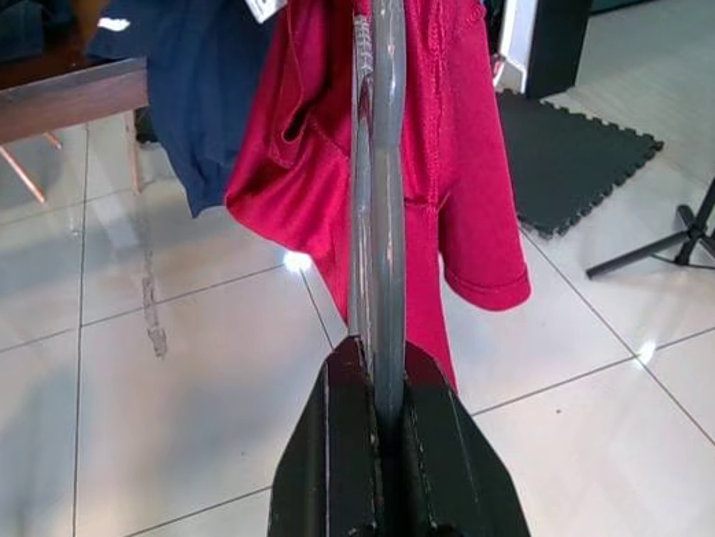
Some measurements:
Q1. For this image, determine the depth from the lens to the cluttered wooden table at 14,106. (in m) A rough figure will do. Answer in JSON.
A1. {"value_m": 0.65}

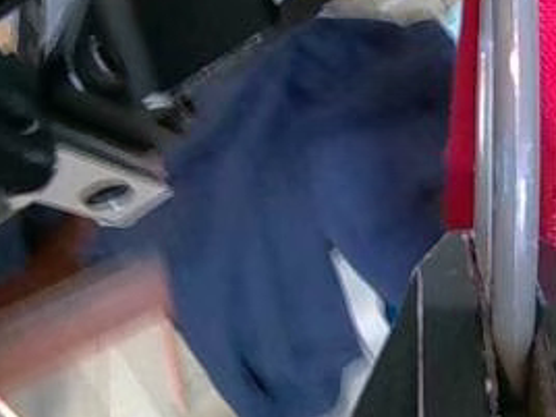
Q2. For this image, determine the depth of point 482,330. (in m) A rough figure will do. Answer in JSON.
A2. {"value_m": 0.08}

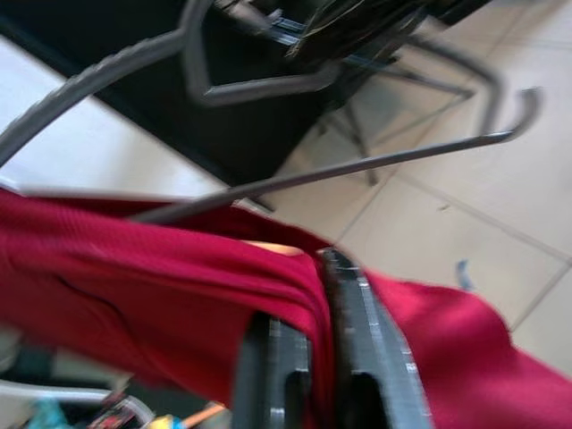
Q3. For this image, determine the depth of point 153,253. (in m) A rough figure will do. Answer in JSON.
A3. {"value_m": 0.08}

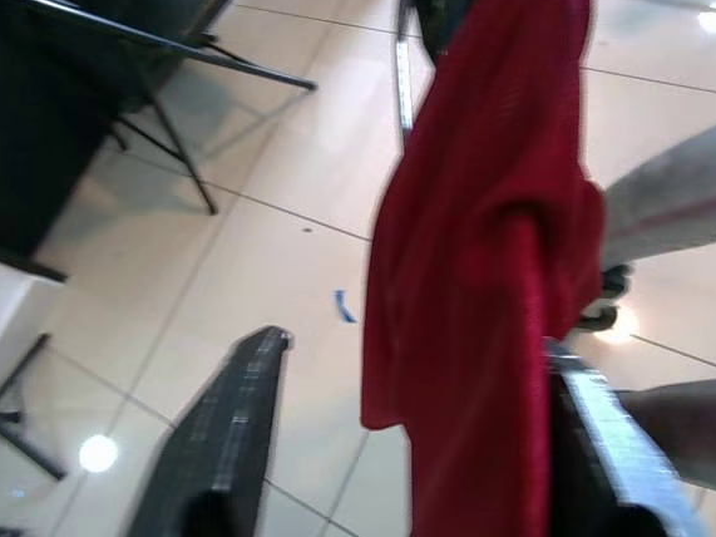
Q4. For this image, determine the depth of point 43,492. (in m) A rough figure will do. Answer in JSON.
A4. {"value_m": 1.00}

